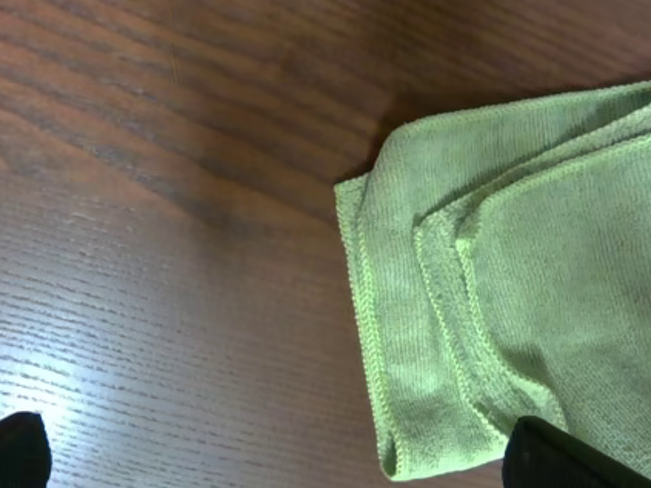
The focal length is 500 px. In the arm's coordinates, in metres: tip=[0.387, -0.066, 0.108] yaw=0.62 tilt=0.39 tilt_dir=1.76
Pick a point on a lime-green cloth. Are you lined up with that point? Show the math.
Lime-green cloth: pixel (536, 228)
Going straight down, the gripper lands at: (220, 314)
Gap right in the picture ≈ 0.133 m
Gap up in the picture ≈ 0.038 m
Picture right, in the arm's axes = (cos(yaw), sin(yaw)) = (cos(0.62), sin(0.62)) = (0.814, 0.581)
Picture up, in the arm's axes = (-sin(yaw), cos(yaw)) = (-0.581, 0.814)
Move = gap right * picture right + gap up * picture up = 0.133 * (0.814, 0.581) + 0.038 * (-0.581, 0.814) = (0.086, 0.108) m
Goal = tip + move = (0.387, -0.066) + (0.086, 0.108) = (0.473, 0.042) m
Length of the move = sqrt(0.086^2 + 0.108^2) = 0.138 m
Lined up (within 0.02 m)? 0.138 >= 0.02, so no
